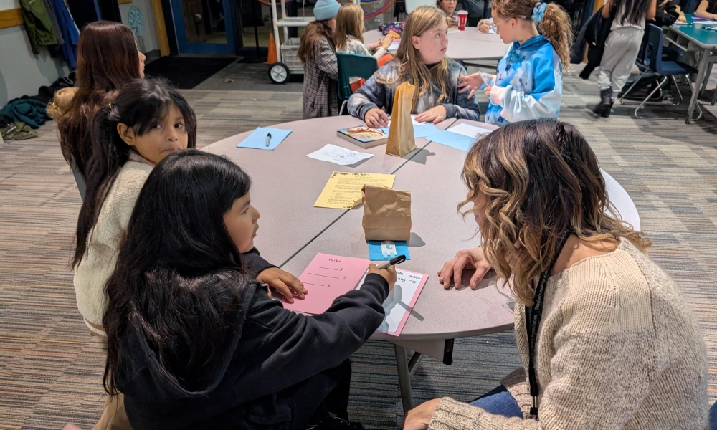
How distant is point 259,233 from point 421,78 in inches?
58.4

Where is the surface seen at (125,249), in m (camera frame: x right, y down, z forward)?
(-0.48, 0.07, 1.00)

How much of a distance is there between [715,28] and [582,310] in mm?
5181

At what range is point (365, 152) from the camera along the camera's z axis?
2.15 meters

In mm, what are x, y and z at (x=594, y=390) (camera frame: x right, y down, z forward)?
(399, 296, 825)

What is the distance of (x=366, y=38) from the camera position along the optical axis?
4.49 metres

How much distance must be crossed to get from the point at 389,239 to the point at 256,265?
41 centimetres

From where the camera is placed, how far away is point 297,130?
2.40 metres

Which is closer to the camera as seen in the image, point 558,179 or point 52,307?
point 558,179

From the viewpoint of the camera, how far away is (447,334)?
113 centimetres

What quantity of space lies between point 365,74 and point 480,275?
7.10 feet

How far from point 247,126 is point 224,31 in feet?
10.8

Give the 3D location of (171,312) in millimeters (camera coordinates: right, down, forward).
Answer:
(-353, 185, 920)

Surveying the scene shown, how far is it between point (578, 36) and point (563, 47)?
125 inches

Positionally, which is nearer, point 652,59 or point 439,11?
point 439,11

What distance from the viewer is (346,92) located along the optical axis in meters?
3.31

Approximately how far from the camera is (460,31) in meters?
4.72

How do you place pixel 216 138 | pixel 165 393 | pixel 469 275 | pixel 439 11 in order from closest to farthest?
1. pixel 165 393
2. pixel 469 275
3. pixel 439 11
4. pixel 216 138

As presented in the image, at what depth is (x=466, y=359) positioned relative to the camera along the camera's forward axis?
6.71 ft

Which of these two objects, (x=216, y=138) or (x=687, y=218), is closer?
(x=687, y=218)

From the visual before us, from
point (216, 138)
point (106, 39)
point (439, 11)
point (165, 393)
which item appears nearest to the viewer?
point (165, 393)

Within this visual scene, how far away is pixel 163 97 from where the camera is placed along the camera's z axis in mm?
1567

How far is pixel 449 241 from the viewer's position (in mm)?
1467
